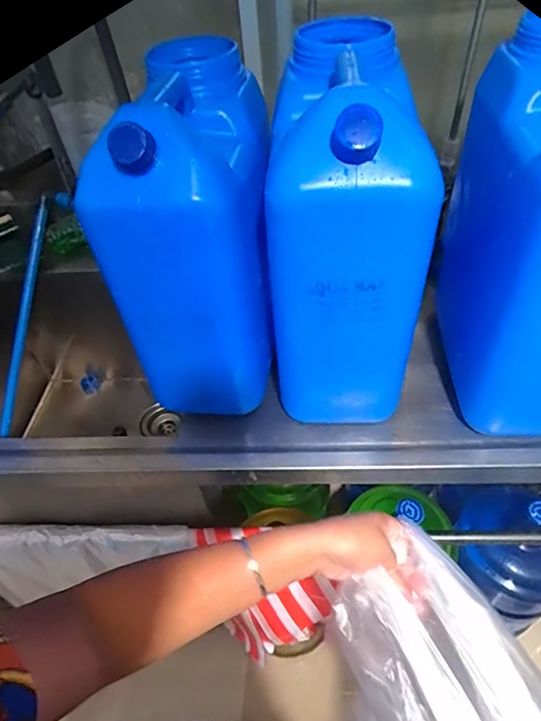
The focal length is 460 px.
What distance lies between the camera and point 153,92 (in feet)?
1.523

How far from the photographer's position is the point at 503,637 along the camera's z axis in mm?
404

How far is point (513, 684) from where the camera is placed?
39.2 centimetres

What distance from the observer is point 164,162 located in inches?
16.96

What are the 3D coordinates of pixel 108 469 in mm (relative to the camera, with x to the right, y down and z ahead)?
(-233, 157, 658)

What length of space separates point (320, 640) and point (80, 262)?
114.0cm

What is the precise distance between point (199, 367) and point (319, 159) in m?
0.349

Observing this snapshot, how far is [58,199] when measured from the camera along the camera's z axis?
1159mm

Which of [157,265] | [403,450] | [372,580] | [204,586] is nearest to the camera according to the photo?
[204,586]

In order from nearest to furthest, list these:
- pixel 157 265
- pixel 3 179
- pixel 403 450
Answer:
pixel 157 265 < pixel 403 450 < pixel 3 179

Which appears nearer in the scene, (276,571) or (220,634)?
(276,571)

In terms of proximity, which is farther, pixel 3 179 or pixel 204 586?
pixel 3 179

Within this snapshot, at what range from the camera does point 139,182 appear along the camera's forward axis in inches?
17.05

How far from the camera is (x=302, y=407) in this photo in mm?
661

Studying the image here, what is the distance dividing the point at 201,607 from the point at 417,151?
42.7cm

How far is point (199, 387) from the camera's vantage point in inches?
26.39

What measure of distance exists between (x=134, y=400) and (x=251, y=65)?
92.7cm

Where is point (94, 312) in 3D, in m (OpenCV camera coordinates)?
(-0.494, -0.136, 1.289)

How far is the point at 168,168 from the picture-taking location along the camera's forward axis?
1.415ft

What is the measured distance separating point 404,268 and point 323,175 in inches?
4.94

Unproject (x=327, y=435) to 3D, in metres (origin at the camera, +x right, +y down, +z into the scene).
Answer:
(0.083, 0.109, 0.664)

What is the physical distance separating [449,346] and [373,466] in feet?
0.687

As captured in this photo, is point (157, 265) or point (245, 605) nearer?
point (245, 605)
